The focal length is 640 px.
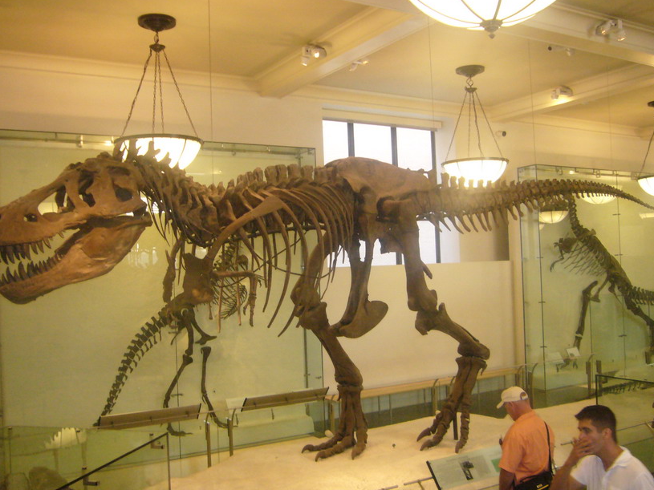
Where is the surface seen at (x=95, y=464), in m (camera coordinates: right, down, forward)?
(-0.81, 0.77, 2.24)

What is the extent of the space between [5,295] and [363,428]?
8.73 ft

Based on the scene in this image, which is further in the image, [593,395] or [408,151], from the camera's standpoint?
[408,151]

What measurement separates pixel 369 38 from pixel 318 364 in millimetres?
3187

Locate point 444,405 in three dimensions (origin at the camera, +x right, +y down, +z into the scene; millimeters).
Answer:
(908, 1236, 4908)

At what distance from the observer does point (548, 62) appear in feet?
22.9

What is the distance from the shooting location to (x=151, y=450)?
249 cm

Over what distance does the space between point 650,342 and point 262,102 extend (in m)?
6.10

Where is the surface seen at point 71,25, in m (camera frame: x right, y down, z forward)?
(-2.10, -1.81, 5.35)

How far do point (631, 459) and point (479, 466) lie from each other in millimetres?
1054

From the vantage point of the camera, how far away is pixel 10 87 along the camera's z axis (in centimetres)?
578

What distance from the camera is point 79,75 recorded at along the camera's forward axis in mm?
6095

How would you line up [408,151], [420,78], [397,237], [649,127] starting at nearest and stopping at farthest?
[397,237], [420,78], [408,151], [649,127]

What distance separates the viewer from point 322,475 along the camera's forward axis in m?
4.28

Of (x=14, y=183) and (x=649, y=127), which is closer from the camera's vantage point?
(x=14, y=183)

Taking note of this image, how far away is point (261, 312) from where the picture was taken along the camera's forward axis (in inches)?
251

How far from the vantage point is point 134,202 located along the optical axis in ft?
11.6

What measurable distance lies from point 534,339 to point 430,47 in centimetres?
405

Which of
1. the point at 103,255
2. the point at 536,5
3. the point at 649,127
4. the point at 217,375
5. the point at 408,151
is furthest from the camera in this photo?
the point at 649,127

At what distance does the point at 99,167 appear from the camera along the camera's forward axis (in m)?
3.51

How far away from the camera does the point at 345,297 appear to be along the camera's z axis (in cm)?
726

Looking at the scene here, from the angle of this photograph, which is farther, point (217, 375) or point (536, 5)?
point (217, 375)

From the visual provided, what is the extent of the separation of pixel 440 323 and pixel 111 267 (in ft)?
8.39
